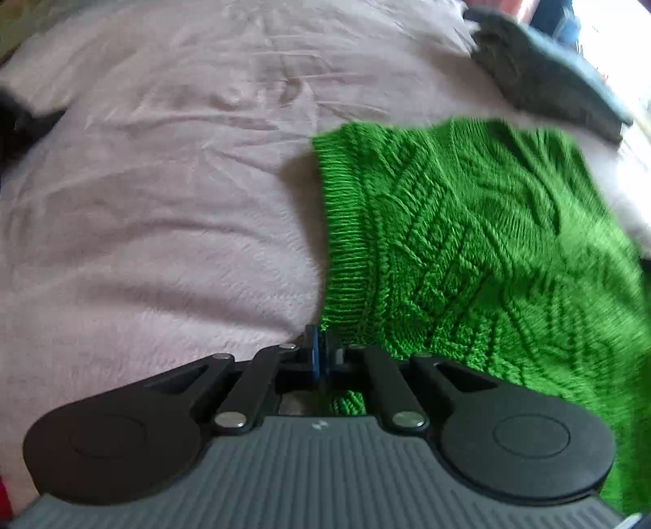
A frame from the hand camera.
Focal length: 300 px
Q: From this vantage point, how far off is the point at (x=72, y=138)?
A: 19.4 cm
Q: Please report the distance between the lens and the point at (x=221, y=138).
A: 20.5 cm
Q: What's the as-the-crow-flies distance from the point at (x=73, y=148) to the point at (x=221, y=138)?
A: 14.7 cm
Q: Is the point at (x=385, y=134) nearer than 9.9 cm to the camera or not? Answer yes or no.
A: no
